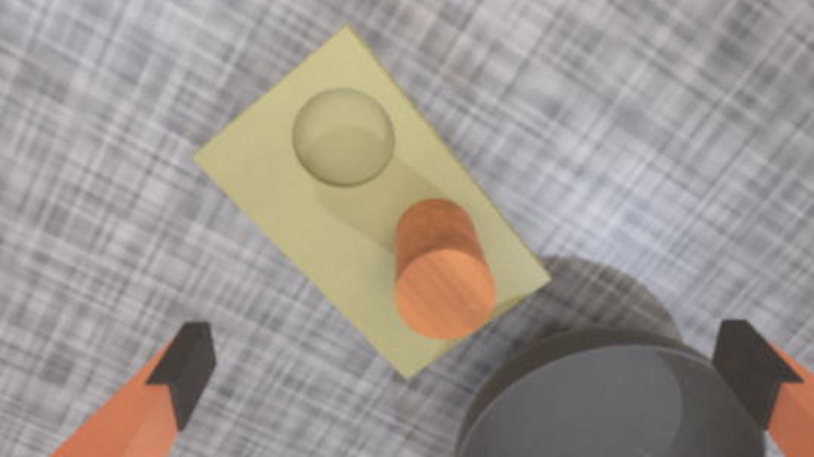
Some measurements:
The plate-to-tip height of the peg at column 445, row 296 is 4.1cm.
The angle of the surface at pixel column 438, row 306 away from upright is 90 deg.
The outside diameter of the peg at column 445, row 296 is 2.8cm.
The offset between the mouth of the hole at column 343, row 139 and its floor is 0.5cm.
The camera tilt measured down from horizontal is 67 deg.
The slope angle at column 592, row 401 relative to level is 0 deg.
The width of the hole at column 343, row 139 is 3.4cm.
